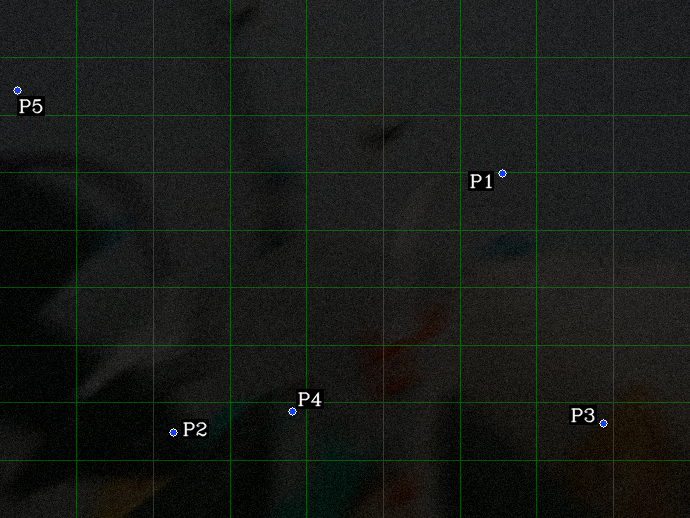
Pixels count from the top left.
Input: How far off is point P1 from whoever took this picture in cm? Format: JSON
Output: {"value_cm": 65.9}
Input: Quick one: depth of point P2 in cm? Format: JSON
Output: {"value_cm": 28.4}
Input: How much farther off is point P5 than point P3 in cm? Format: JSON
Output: {"value_cm": 32.6}
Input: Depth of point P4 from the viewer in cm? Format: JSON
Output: {"value_cm": 49.0}
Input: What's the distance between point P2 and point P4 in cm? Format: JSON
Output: {"value_cm": 22.1}
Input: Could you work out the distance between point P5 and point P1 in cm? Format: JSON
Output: {"value_cm": 75.7}
